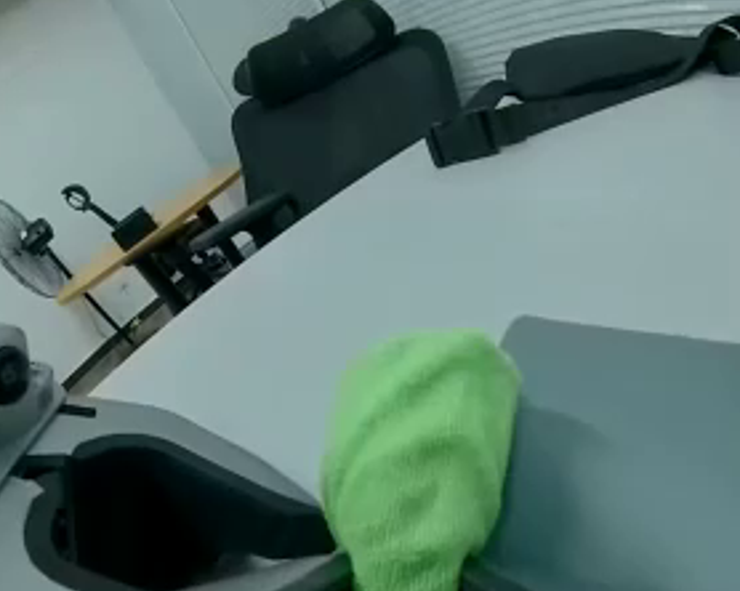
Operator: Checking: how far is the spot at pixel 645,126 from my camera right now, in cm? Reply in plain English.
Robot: The spot at pixel 645,126 appears at a camera distance of 31.4 centimeters.
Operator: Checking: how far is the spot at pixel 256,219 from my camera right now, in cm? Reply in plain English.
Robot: The spot at pixel 256,219 appears at a camera distance of 81.9 centimeters.
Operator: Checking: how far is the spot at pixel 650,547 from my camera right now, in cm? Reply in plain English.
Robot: The spot at pixel 650,547 appears at a camera distance of 7.4 centimeters.
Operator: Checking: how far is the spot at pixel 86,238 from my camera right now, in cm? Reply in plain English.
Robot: The spot at pixel 86,238 appears at a camera distance of 272.8 centimeters.
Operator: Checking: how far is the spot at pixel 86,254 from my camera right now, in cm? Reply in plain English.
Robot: The spot at pixel 86,254 appears at a camera distance of 275.0 centimeters.
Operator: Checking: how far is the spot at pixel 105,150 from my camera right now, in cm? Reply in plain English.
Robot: The spot at pixel 105,150 appears at a camera distance of 266.0 centimeters.
